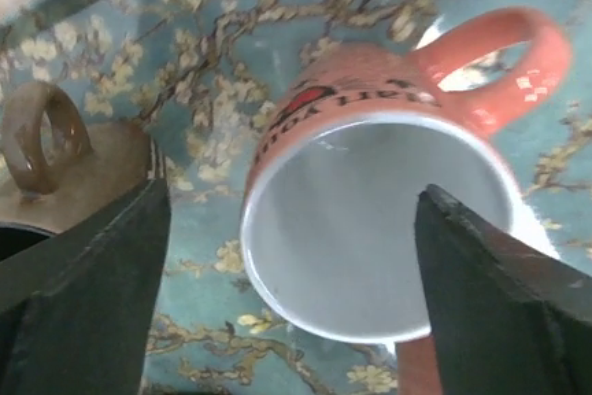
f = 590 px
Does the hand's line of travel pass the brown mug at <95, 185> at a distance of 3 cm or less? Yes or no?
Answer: no
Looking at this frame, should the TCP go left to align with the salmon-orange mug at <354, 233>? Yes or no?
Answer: no
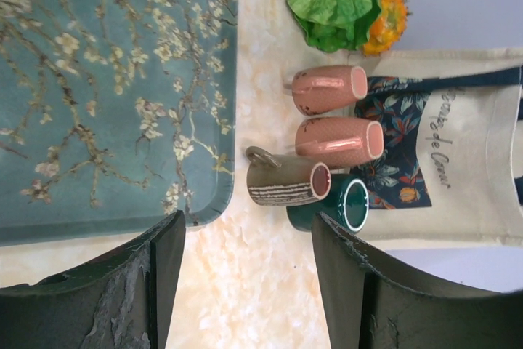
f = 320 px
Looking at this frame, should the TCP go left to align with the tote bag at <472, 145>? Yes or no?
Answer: no
